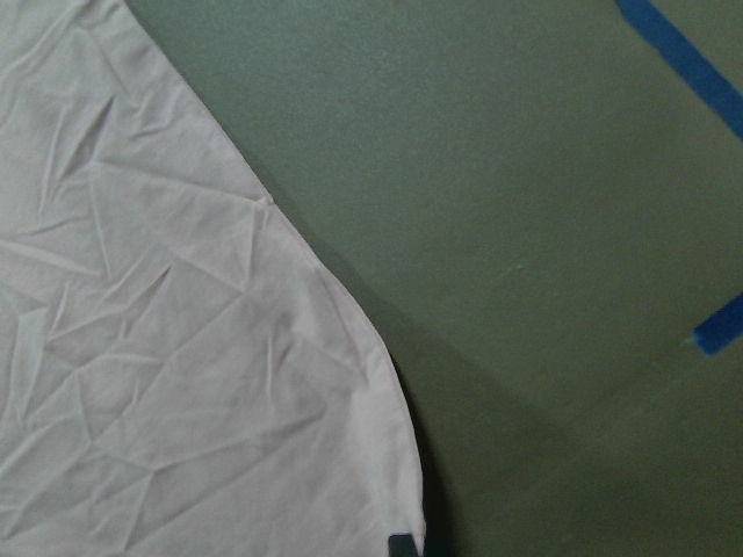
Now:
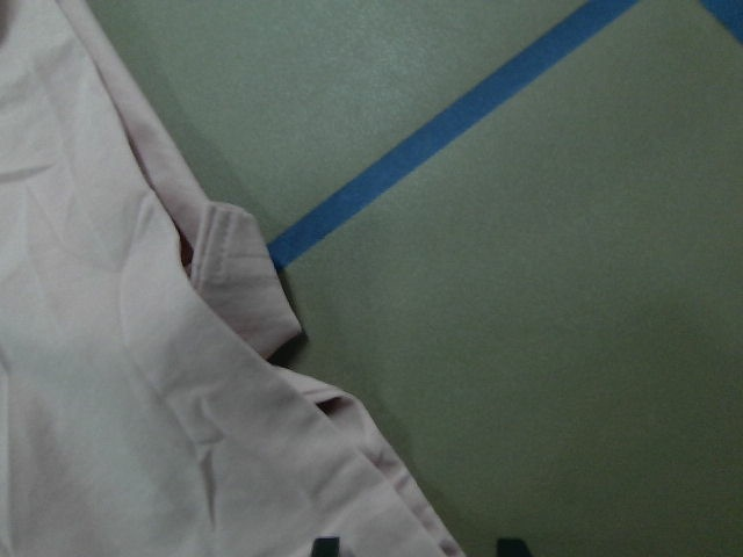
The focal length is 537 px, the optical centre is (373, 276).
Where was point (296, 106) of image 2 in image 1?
out of view
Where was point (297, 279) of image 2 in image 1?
out of view
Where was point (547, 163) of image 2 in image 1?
out of view
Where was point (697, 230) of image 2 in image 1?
out of view
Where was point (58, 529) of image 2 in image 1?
out of view
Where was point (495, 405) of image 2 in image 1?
out of view
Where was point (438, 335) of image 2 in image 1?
out of view
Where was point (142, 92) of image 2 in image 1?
out of view
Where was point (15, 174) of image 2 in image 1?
out of view
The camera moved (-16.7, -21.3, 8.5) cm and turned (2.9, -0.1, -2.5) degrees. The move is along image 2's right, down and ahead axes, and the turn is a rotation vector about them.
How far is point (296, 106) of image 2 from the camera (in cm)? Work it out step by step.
Same point in image 1: out of view, so can't triangulate
Depth ~ 18.2 cm
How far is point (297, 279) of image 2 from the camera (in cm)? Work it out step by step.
Same point in image 1: out of view, so can't triangulate
Depth ~ 17.3 cm
